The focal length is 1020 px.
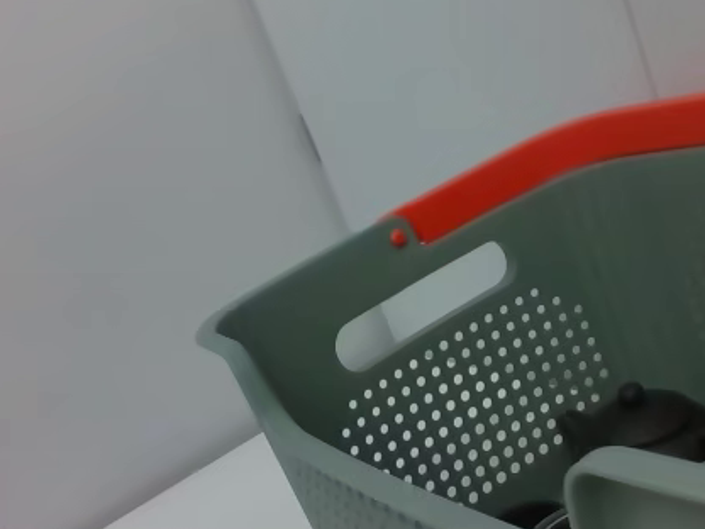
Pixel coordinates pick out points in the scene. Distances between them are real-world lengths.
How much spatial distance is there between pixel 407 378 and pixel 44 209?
406 millimetres

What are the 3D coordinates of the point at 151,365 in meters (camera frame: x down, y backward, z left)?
(0.085, -0.866, 0.169)

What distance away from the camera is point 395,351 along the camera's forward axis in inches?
20.97

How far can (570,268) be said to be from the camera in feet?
1.860

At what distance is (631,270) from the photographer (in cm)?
55.8

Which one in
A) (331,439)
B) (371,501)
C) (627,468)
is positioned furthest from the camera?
(331,439)

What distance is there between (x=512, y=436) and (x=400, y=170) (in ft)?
0.964

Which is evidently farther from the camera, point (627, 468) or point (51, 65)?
point (51, 65)

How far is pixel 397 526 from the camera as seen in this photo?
1.127 ft

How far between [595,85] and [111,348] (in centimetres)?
46.3

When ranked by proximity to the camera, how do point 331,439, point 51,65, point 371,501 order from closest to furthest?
1. point 371,501
2. point 331,439
3. point 51,65

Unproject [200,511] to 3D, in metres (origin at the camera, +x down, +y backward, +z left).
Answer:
(0.188, -0.782, 0.115)

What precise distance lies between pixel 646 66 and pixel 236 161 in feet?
1.371

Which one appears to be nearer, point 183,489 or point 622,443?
point 622,443

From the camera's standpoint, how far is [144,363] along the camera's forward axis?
2.834 ft

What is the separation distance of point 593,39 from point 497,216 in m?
0.114

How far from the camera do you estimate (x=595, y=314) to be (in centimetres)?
57.4

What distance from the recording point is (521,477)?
0.564 metres

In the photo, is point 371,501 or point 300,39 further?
point 300,39

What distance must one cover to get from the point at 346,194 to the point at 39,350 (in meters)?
0.284

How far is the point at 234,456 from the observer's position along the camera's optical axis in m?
0.853

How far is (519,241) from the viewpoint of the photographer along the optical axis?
1.825 feet

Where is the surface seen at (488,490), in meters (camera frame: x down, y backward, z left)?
(0.123, -0.556, -0.074)
